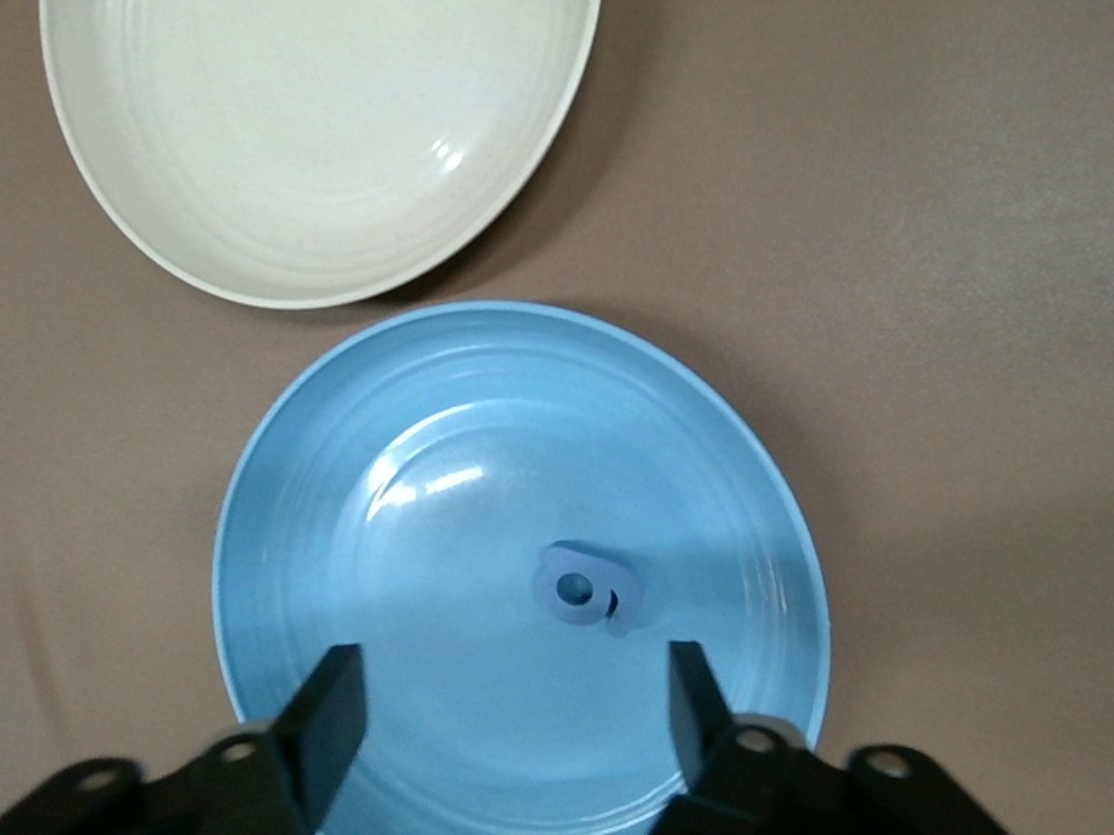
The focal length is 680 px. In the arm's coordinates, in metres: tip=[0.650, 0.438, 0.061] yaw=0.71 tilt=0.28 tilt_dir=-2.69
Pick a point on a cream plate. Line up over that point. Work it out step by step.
Cream plate: at (314, 124)
Going straight down, the gripper lands at: (565, 605)
Error right in the picture ≈ -0.091 m
Error up in the picture ≈ 0.161 m
Picture right, in the arm's axes = (cos(yaw), sin(yaw)) = (cos(0.71), sin(0.71)) = (0.758, 0.652)
Picture up, in the arm's axes = (-sin(yaw), cos(yaw)) = (-0.652, 0.758)
Move = error right · picture right + error up · picture up = -0.091 · (0.758, 0.652) + 0.161 · (-0.652, 0.758) = (-0.174, 0.063) m
Goal = tip + move = (0.650, 0.438) + (-0.174, 0.063) = (0.476, 0.501) m
Length of the move = √((-0.174)² + 0.063²) = 0.185 m
Lined up to begin with (within 0.02 m)? 0.185 ≥ 0.02, so no
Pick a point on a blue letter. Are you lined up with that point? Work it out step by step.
Blue letter: at (585, 587)
Going straight down, the gripper lands at: (565, 605)
Error right in the picture ≈ 0.005 m
Error up in the picture ≈ 0.005 m
Picture right, in the arm's axes = (cos(yaw), sin(yaw)) = (cos(0.71), sin(0.71)) = (0.758, 0.652)
Picture up, in the arm's axes = (-sin(yaw), cos(yaw)) = (-0.652, 0.758)
Move = error right · picture right + error up · picture up = 0.005 · (0.758, 0.652) + 0.005 · (-0.652, 0.758) = (0.001, 0.007) m
Goal = tip + move = (0.650, 0.438) + (0.001, 0.007) = (0.651, 0.445) m
Length of the move = √(0.001² + 0.007²) = 0.007 m
Lined up (within 0.02 m)? 0.007 < 0.02, so yes
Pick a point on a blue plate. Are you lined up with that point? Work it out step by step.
Blue plate: at (348, 524)
Going straight down, the gripper lands at: (565, 605)
Error right in the picture ≈ -0.081 m
Error up in the picture ≈ 0.021 m
Picture right, in the arm's axes = (cos(yaw), sin(yaw)) = (cos(0.71), sin(0.71)) = (0.758, 0.652)
Picture up, in the arm's axes = (-sin(yaw), cos(yaw)) = (-0.652, 0.758)
Move = error right · picture right + error up · picture up = -0.081 · (0.758, 0.652) + 0.021 · (-0.652, 0.758) = (-0.075, -0.037) m
Goal = tip + move = (0.650, 0.438) + (-0.075, -0.037) = (0.575, 0.401) m
Length of the move = √((-0.075)² + (-0.037)²) = 0.084 m
Lined up (within 0.02 m)? 0.084 ≥ 0.02, so no
